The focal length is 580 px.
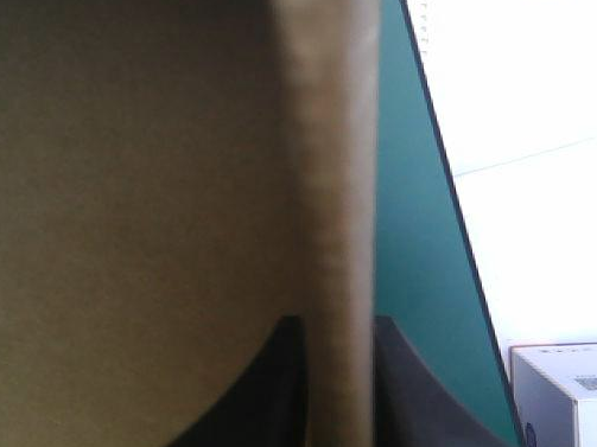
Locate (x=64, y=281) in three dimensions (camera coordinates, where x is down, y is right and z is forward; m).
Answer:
(0.016, -0.064, 0.168)

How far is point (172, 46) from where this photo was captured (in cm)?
15.1

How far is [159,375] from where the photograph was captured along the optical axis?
0.169m

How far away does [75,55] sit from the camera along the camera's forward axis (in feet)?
0.506

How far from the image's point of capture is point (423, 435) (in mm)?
77

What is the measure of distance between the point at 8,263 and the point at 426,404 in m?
0.130

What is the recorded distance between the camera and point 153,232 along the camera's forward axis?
161mm

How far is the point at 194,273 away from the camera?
0.531 feet

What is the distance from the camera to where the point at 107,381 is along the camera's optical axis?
17.2 cm

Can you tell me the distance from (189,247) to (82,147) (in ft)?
0.126

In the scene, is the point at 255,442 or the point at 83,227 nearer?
the point at 255,442

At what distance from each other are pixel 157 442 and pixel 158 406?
0.037 ft

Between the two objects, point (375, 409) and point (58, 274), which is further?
point (58, 274)

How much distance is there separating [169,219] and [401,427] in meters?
0.098

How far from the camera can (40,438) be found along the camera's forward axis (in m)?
0.179

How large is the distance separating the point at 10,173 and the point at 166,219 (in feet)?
0.144

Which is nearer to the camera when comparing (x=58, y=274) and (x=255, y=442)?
(x=255, y=442)

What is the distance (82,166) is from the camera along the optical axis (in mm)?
160

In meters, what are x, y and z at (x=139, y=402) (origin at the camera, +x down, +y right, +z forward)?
(0.051, -0.045, 0.172)

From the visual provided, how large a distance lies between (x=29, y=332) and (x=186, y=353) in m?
0.046

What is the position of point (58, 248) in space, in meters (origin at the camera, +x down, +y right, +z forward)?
(0.007, -0.065, 0.166)
